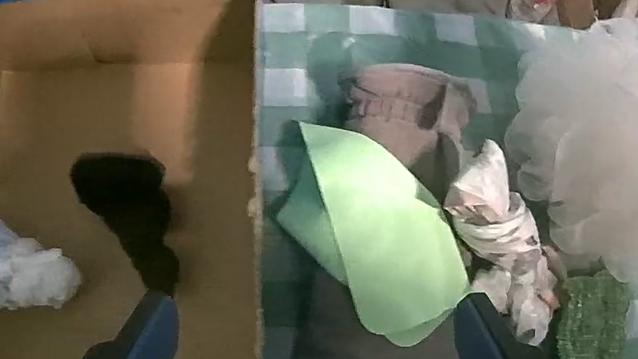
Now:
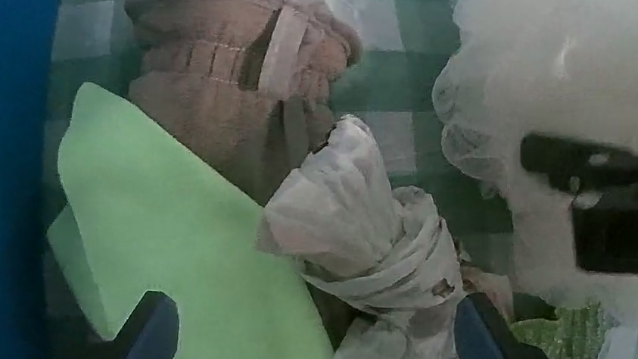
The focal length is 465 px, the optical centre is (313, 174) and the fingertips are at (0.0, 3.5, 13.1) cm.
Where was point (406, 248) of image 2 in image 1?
[514, 214]
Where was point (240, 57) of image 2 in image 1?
[420, 111]
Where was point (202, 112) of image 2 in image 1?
[401, 140]
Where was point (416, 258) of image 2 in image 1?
[519, 220]
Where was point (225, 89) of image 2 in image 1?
[412, 128]
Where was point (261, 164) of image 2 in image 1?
[432, 171]
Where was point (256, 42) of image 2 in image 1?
[429, 102]
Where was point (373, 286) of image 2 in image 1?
[499, 232]
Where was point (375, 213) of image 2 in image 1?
[504, 190]
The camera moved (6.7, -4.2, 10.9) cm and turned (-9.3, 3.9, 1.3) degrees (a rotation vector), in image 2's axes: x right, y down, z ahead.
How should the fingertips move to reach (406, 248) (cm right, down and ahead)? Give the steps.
Same point in image 1: (514, 214)
Lens distortion: large, but it has little effect on this depth
With the camera's turn undone = (514, 214) rotated by (9.3, -3.9, -1.3) degrees = (477, 134)
Parallax in y = 134 - 248 = -114 px
Pixels from centre = 134 - 174 = -40 px
Depth = (focal length · move down - pixels from centre · move ahead) / parallax = (465 · (-4.2) - (-40) · 10.9) / (-114) = (-1953 - (-436)) / (-114) = -1517 / (-114) = 13.3 cm
Right of the camera = (x - centre x) · depth / focal length = (406 - 313) · 13.3 / 465 = 2.7 cm
Down from the camera = (y - centre y) · depth / focal length = (248 - 174) · 13.3 / 465 = 2.1 cm
Offset = (right, down, depth) - fingertips = (2.7, 2.1, 13.3) - (0.0, 3.5, 13.1) = (2.7, -1.4, 0.2) cm
Between the fingers? maybe
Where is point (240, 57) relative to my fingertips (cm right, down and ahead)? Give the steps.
Same point in image 1: (420, 111)
Lens distortion: small
With the camera's turn undone = (420, 111) rotated by (9.3, -3.9, -1.3) degrees = (388, 31)
Parallax in x = 388 - 240 = 148 px
Pixels from centre = 388 - 313 = 75 px
Depth = (focal length · move right - pixels from centre · move ahead) / parallax = (465 · 6.7 - 75 · 10.9) / 148 = (3115.5 - 817.5) / 148 = 2298 / 148 = 15.5 cm
Right of the camera = (x - centre x) · depth / focal length = (240 - 313) · 15.5 / 465 = -2.4 cm
Down from the camera = (y - centre y) · depth / focal length = (57 - 174) · 15.5 / 465 = -3.9 cm
Offset = (right, down, depth) - fingertips = (-2.4, -3.9, 15.5) - (0.0, 3.5, 13.1) = (-2.4, -7.4, 2.4) cm
Between the fingers? no
